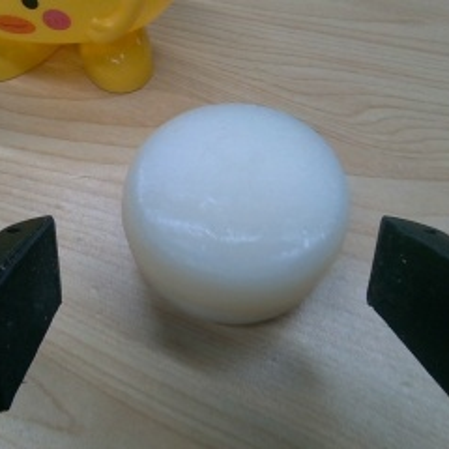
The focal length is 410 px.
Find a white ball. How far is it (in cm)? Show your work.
Pixel: (238, 201)
Endpoints: (124, 214), (347, 214)
Size in the image = 347 - 124 = 223 px
Real size ≈ 6.1 cm
Distance from the camera = focal length × real size / size in the image = 410 × 6.1 / 223 = 11.2 cm
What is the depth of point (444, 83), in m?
0.18
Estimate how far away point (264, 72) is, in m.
0.19
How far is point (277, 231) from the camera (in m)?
0.10
